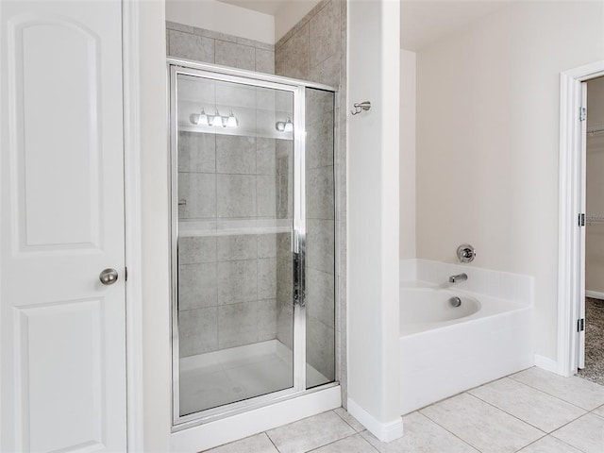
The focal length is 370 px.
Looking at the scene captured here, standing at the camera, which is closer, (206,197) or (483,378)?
(206,197)

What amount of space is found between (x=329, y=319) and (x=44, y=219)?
151cm

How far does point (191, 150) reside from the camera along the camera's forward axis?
183cm

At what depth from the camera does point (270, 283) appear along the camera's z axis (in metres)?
2.14

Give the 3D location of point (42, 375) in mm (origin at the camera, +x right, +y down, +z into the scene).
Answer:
(-990, 568, 1423)

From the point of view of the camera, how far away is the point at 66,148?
143cm

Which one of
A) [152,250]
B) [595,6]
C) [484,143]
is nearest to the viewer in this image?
[152,250]

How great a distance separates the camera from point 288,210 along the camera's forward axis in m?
2.12

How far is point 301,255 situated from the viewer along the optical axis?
2.16 m

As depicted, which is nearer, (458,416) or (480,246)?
(458,416)

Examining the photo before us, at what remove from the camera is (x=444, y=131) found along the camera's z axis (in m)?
3.28

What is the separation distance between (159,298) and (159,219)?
330 millimetres

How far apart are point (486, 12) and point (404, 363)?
2.68 metres

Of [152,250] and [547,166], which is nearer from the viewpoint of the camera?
[152,250]

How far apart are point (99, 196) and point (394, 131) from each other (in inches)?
54.7

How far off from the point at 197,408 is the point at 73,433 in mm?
544

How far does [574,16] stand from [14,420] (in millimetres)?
3658

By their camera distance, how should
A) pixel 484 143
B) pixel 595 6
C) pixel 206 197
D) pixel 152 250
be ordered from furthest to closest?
1. pixel 484 143
2. pixel 595 6
3. pixel 206 197
4. pixel 152 250

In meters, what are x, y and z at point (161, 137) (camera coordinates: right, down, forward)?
(-0.58, -0.37, 1.53)

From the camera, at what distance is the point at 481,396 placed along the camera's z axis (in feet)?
7.43

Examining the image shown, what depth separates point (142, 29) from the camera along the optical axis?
1.48 m

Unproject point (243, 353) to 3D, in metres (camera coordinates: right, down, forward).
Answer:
(-0.33, 0.72, 2.11)

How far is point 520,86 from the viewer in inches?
107
